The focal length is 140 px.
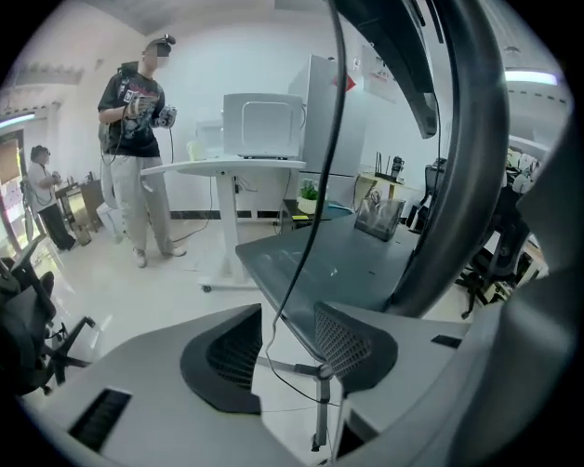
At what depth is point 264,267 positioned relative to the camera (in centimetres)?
20.2

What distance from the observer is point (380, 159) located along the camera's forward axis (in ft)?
4.252

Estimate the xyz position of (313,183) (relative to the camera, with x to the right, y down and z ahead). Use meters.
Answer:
(0.119, -0.270, 0.733)

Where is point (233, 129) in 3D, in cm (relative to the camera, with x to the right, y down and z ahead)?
(-21.2, -38.3, 42.3)

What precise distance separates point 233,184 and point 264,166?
18.9cm

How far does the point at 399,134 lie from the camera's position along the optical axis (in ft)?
4.027

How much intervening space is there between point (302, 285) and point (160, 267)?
1.321 meters

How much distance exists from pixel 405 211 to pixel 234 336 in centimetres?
286.1

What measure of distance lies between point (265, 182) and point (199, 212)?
3.049 ft

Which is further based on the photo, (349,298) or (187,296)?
(187,296)

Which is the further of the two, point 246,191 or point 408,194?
point 408,194

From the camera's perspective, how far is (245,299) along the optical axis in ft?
2.607

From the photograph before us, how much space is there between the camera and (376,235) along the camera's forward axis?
326 millimetres

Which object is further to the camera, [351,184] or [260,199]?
[260,199]

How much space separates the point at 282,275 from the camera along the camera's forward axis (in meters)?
0.189

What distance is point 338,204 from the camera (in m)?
1.004

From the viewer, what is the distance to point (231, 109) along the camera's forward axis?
38.0 cm

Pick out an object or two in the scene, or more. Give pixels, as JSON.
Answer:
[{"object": "screen stand", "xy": [464, 182]}, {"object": "cable", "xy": [317, 215]}]
